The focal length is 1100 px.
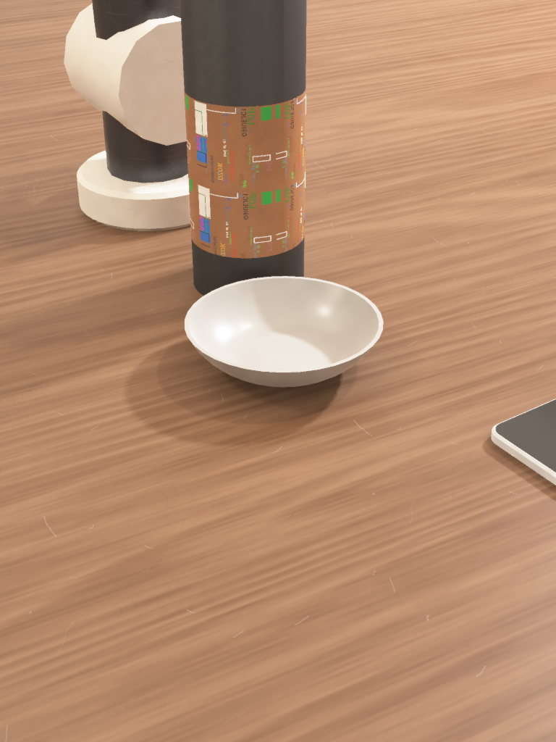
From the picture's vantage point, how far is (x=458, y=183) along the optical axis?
41.34 inches

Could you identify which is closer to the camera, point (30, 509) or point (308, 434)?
point (30, 509)

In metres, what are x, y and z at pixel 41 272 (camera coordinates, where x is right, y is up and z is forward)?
(-0.191, 0.080, 0.891)

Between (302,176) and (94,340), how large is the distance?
195 mm

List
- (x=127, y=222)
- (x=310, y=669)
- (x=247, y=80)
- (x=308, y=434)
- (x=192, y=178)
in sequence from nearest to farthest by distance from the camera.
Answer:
(x=310, y=669)
(x=308, y=434)
(x=247, y=80)
(x=192, y=178)
(x=127, y=222)

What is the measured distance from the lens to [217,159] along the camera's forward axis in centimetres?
78.4

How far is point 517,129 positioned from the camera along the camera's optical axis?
3.877 feet

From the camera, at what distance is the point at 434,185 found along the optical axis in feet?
3.436

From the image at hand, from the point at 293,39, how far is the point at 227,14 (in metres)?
0.051

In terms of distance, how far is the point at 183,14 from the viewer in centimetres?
75.4

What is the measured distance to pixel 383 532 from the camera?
612mm

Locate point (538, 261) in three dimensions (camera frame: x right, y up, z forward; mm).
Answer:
(214, 90, 905)

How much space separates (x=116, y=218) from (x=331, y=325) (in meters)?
0.261

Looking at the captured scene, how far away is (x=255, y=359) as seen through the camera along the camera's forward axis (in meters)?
0.764

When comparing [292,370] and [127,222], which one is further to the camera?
[127,222]

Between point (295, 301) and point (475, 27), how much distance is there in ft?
2.945

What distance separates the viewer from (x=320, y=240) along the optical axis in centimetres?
94.2
